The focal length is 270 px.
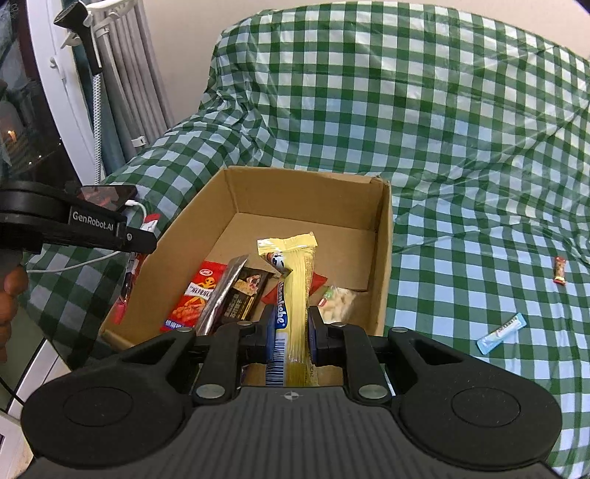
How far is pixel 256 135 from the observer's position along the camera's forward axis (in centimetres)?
61.4

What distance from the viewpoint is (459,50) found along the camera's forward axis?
0.401 meters

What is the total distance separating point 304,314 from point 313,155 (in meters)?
0.566

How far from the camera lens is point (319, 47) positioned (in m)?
0.508

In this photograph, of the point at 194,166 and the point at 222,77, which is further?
the point at 222,77

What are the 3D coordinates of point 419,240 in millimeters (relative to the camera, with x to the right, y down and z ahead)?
(229, -12, 461)

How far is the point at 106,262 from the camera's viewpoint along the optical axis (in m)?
0.322

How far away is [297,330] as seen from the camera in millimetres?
121

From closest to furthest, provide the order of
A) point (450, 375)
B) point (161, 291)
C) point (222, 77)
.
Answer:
point (450, 375) → point (161, 291) → point (222, 77)

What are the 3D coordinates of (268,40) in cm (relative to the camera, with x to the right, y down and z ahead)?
(-5.7, -49.9, 53.0)

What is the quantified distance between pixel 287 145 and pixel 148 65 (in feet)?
2.216

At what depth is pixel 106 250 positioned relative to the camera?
32.5 cm

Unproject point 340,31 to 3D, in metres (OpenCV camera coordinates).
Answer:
(0.107, -0.482, 0.472)

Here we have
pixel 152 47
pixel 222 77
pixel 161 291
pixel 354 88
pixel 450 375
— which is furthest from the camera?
pixel 152 47

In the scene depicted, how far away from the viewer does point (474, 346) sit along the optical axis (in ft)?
0.999

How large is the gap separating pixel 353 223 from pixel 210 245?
0.241 meters

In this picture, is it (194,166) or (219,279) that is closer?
(219,279)

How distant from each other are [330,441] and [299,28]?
27.98 inches

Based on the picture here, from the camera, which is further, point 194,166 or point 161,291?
point 194,166

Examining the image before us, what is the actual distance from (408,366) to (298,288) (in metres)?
0.079

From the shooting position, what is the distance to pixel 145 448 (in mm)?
35

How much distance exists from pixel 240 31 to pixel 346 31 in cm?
26.7

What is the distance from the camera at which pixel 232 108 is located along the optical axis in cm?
61.0
